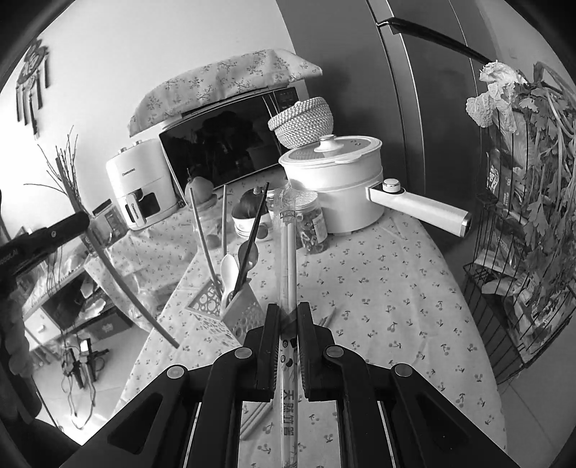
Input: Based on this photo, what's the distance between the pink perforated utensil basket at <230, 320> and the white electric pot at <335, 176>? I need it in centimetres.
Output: 30.3 cm
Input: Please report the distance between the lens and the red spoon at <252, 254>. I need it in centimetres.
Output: 25.7 cm
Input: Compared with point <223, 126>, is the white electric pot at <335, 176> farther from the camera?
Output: no
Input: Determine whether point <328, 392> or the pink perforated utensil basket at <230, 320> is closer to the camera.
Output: point <328, 392>
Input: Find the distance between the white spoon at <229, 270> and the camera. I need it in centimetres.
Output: 28.7 cm
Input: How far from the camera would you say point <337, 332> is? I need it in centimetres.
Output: 30.2 cm
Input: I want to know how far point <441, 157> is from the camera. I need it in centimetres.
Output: 48.4 cm
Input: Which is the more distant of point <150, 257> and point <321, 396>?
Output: point <150, 257>
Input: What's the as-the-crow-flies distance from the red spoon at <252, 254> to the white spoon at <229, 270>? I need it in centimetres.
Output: 5.1 cm
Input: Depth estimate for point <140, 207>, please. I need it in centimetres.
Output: 61.8 cm
